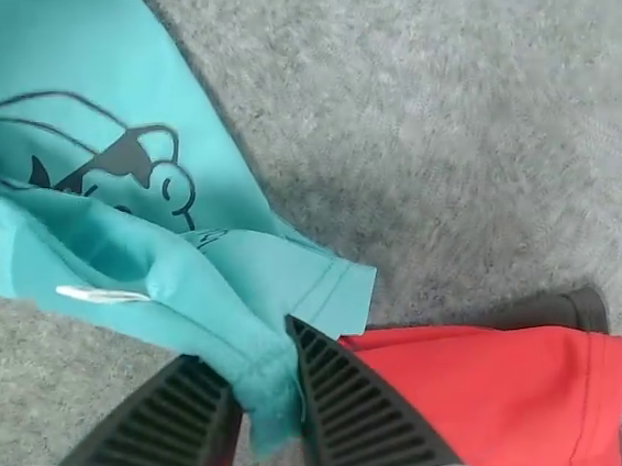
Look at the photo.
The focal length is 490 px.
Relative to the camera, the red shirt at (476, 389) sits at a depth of 260 millimetres.
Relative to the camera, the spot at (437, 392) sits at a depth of 257 millimetres.
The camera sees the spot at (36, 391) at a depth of 256 millimetres.
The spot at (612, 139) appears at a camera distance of 318 millimetres.
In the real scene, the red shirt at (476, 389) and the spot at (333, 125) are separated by 162 millimetres, point to point.
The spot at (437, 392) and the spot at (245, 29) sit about 215 millimetres from each other.
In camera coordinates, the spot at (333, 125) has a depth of 277 millimetres.
